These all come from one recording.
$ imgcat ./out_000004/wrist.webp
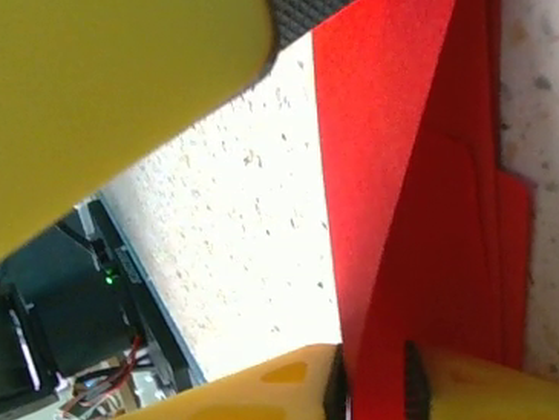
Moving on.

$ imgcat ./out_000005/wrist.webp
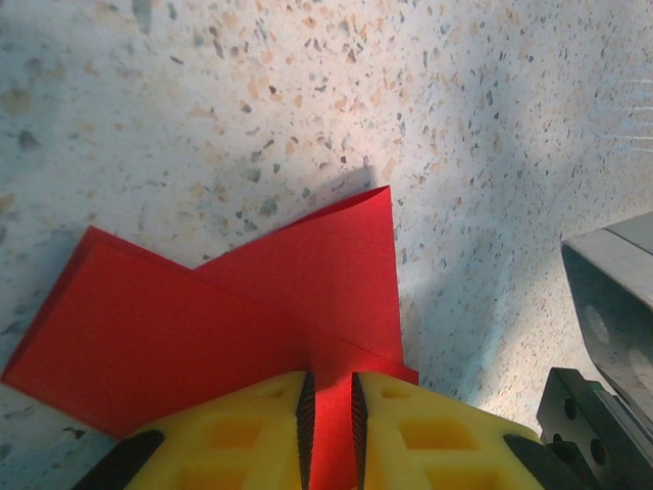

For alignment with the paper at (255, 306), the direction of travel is left.
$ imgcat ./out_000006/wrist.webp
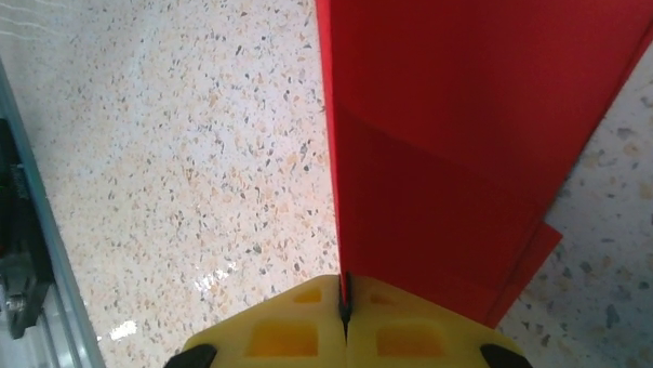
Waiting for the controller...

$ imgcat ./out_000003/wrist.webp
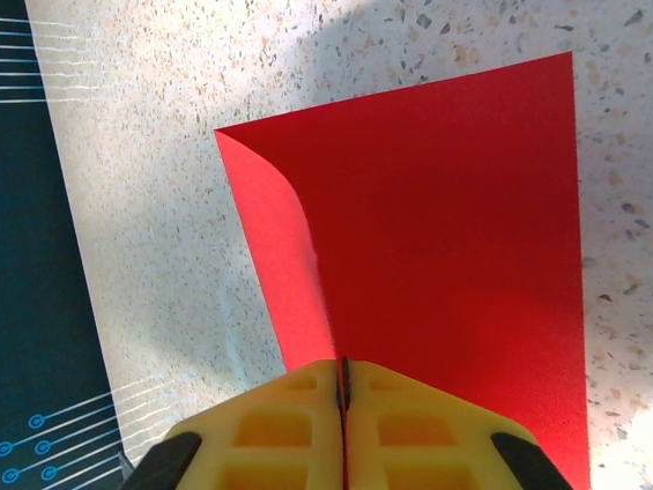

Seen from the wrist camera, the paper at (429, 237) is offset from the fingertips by 0.02 m to the right.
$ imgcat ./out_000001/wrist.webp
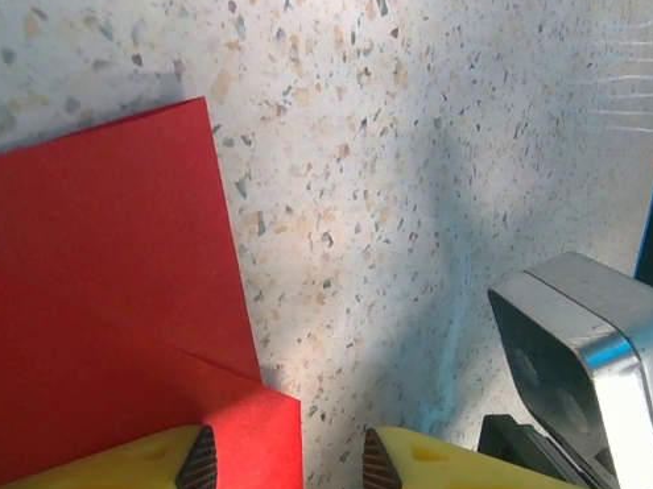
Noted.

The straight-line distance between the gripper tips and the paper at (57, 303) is 0.05 m.
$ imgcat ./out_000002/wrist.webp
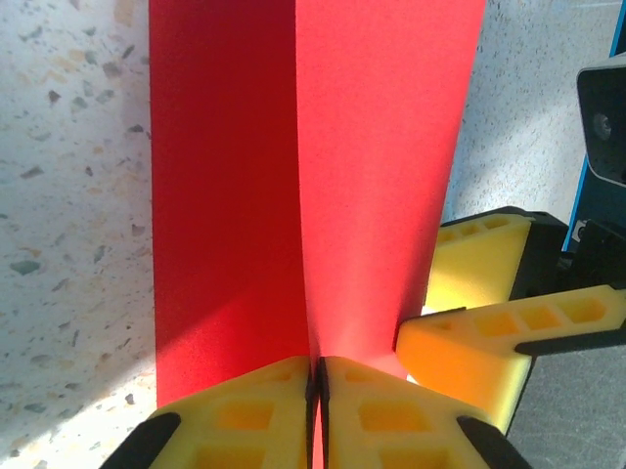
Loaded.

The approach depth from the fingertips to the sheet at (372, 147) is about 0.02 m.
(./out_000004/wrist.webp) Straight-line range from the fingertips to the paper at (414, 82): 0.05 m.
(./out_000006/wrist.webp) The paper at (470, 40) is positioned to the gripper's right.
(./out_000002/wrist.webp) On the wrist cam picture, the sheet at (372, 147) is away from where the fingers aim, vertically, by 0.05 m up.
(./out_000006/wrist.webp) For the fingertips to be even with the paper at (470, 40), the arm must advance 0.04 m.
